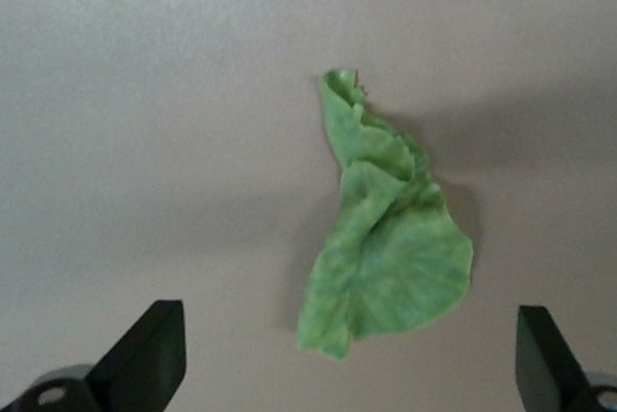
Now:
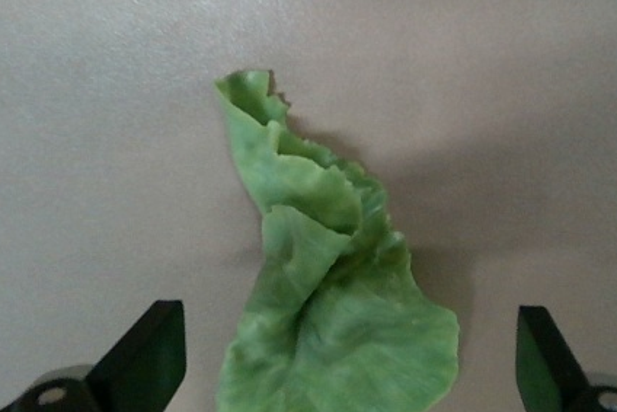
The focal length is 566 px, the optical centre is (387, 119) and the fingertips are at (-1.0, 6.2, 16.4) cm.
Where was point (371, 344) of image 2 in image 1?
[411, 262]
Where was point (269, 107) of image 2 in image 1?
[354, 95]
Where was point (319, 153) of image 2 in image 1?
[387, 128]
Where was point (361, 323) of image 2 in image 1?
[408, 244]
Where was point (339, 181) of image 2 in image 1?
[401, 146]
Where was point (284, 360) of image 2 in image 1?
[353, 268]
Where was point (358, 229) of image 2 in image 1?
[411, 179]
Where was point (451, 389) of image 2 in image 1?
[464, 298]
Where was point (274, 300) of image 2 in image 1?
[352, 224]
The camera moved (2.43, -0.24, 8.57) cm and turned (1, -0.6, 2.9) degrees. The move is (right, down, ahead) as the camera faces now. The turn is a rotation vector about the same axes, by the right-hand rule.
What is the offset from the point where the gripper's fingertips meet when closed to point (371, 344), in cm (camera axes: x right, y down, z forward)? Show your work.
Match in image 1: (411, 262)
Lens distortion: small
With the camera's turn undone = (411, 262) rotated by (-1, 0.6, -2.9) degrees = (425, 271)
Shift in y = 271 - 344 = -73 px
Pixels from centre = 271 - 119 = 152 px
Depth = (focal length * move down - pixels from centre * move ahead) / shift = (566 * (-0.24) - 152 * 8.57) / (-73) = (-135.84 - 1302.64) / (-73) = -1438.48 / (-73) = 19.7 cm
Right of the camera = (x - centre x) * depth / focal length = (371 - 387) * 19.7 / 566 = -0.6 cm
Down from the camera = (y - centre y) * depth / focal length = (344 - 119) * 19.7 / 566 = 7.8 cm
From the fingertips = (right, down, depth) - fingertips = (-0.6, 7.8, 19.7) - (-1.0, 6.2, 16.4) = (0.4, 1.6, 3.3) cm
Between the fingers? no
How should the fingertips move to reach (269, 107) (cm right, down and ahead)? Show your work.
Match in image 1: (354, 95)
Lens distortion: small
With the camera's turn undone = (354, 95) rotated by (-1, 0.6, -2.9) degrees = (359, 106)
Shift in x = 359 - 269 = 90 px
Pixels from centre = 359 - 387 = -28 px
Depth = (focal length * move right - pixels from centre * move ahead) / shift = (566 * 2.43 - (-28) * 8.57) / 90 = (1375.38 - (-239.96)) / 90 = 1615.34 / 90 = 17.9 cm
Right of the camera = (x - centre x) * depth / focal length = (269 - 387) * 17.9 / 566 = -3.7 cm
Down from the camera = (y - centre y) * depth / focal length = (107 - 119) * 17.9 / 566 = -0.4 cm
From the fingertips = (right, down, depth) - fingertips = (-3.7, -0.4, 17.9) - (-1.0, 6.2, 16.4) = (-2.7, -6.6, 1.5) cm
Between the fingers? no
